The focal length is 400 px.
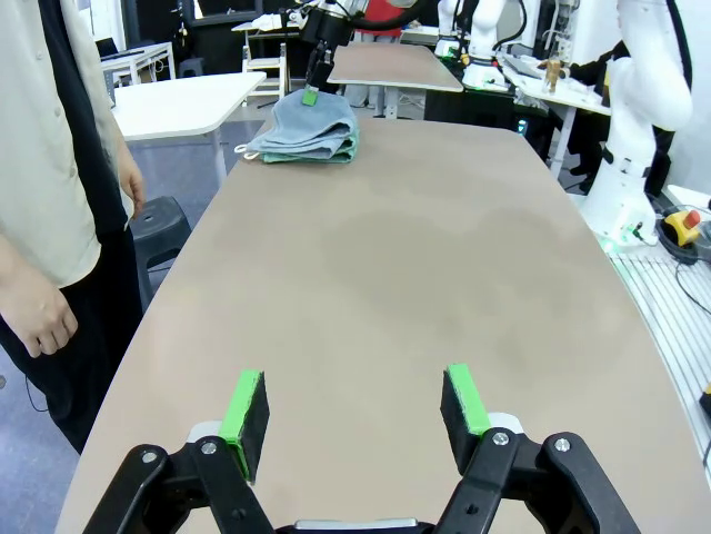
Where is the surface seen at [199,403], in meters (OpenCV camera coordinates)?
(-0.139, 0.116, 0.333)

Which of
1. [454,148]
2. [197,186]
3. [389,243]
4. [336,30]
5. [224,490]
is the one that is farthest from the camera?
[197,186]

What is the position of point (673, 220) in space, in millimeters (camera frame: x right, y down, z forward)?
(805, -135, 782)

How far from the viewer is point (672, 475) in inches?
10.25

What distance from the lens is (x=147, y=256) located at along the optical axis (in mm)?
1342

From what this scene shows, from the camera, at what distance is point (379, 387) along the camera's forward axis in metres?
0.354

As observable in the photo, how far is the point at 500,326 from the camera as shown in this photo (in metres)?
0.412

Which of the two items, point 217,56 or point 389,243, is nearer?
point 389,243

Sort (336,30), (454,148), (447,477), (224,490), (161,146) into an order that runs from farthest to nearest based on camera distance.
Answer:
(161,146)
(454,148)
(336,30)
(447,477)
(224,490)

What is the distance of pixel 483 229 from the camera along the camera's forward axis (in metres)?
0.548

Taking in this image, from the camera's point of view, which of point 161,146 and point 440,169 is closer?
point 440,169

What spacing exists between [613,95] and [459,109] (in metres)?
1.219

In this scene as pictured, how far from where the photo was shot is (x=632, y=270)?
71.3 cm

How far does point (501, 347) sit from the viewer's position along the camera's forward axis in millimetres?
389

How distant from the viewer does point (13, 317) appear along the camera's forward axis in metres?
0.338

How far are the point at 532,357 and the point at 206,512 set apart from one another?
334mm

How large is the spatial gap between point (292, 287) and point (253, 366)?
0.374 feet

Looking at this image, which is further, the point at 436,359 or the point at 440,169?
the point at 440,169

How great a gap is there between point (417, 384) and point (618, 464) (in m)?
0.210

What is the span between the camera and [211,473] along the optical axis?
8.8cm

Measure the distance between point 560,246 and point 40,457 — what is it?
1.667 m

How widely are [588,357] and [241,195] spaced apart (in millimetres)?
529

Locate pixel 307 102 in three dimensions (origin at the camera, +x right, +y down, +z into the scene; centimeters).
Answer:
(-8.7, -32.0, 70.5)
